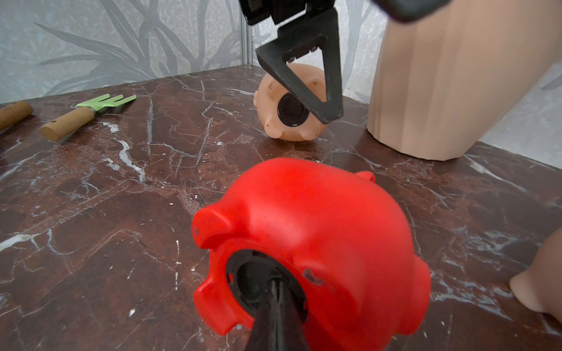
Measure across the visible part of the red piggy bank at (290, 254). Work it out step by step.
Actual span ≈ 9.0 cm
Opposite edges: (209, 254), (415, 254)
Span in the image = 415 - 209 = 206 px
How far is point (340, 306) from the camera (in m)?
0.068
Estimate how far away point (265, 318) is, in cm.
7.0
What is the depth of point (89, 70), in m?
0.480
